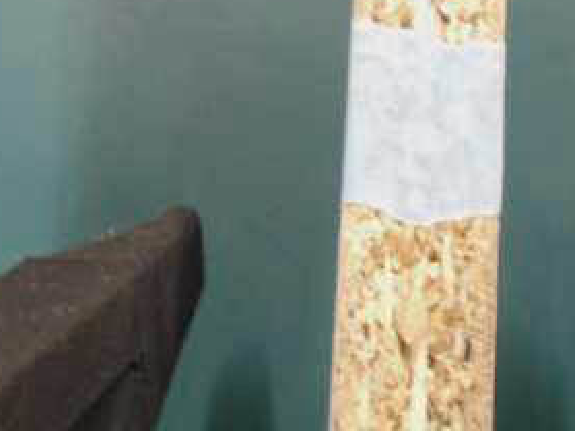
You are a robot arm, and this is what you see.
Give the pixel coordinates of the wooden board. (423, 139)
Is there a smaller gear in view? Nope
